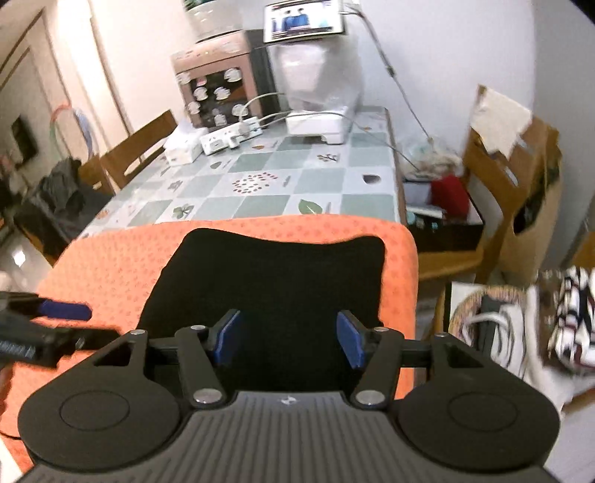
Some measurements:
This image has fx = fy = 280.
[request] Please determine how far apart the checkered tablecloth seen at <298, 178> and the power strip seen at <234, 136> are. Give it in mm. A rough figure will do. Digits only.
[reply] 305
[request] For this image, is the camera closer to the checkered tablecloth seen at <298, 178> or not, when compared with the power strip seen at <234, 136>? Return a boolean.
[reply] True
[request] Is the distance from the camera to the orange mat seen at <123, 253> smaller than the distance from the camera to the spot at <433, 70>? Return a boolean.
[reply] True
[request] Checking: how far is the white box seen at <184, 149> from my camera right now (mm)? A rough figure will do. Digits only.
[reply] 737
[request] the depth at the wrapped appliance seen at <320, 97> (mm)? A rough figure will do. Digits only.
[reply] 610
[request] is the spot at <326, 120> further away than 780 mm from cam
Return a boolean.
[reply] False
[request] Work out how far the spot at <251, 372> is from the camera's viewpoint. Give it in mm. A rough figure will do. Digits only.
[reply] 238
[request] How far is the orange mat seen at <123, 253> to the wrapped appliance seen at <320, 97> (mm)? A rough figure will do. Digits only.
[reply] 581
